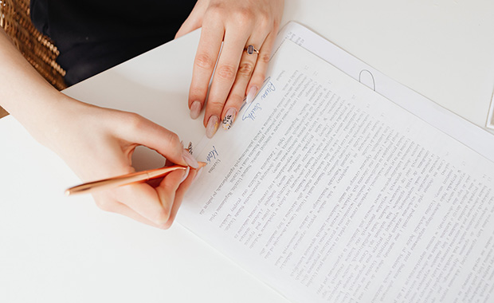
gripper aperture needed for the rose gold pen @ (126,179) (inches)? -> 0.4 inches
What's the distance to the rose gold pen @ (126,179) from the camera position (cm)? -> 47.7 centimetres
